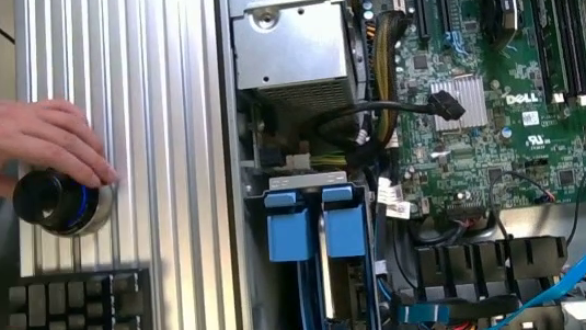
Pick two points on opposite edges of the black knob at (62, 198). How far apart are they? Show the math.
Real size ≈ 5.8 cm
Opposite edges: (52, 234), (70, 175)
Size in pixels = √((70 - 52)² + (234 - 175)²) = 62 px
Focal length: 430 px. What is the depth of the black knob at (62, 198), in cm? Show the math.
Depth = focal length × real size / size in pixels = 430 × 5.8 / 62 = 40.2 cm
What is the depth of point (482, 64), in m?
0.38
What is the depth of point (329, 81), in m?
0.24
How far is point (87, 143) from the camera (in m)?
0.40
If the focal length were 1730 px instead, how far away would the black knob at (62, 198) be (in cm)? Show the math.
Depth = focal length × real size / size in pixels = 1730 × 5.8 / 62 = 161.8 cm
